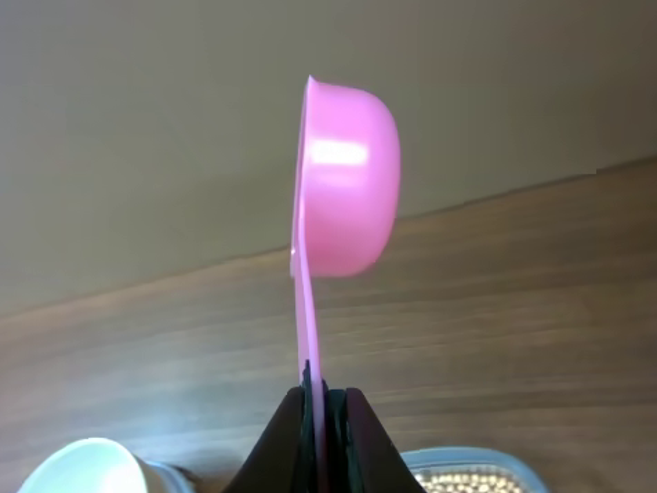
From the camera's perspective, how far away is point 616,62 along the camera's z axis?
1.300ft

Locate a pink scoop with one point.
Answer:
(351, 171)

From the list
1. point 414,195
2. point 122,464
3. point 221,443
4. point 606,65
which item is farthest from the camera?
point 414,195

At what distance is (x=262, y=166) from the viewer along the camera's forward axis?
489 mm

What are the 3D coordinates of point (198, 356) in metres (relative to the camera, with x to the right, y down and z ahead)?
(-0.166, 0.141, 0.568)

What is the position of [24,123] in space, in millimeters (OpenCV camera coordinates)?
(-299, -121, 434)

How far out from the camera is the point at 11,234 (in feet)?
1.892

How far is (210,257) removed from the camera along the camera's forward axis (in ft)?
2.071

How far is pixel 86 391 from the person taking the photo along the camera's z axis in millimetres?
603

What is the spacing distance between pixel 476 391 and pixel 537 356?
0.066 metres

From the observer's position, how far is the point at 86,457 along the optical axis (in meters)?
0.438

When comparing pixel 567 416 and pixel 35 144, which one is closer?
pixel 567 416

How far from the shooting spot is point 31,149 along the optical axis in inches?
18.18

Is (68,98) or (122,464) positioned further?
(122,464)

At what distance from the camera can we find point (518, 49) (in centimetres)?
38.2

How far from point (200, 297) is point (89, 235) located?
0.165 metres

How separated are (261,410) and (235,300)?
0.515ft

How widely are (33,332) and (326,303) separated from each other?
1.657 ft
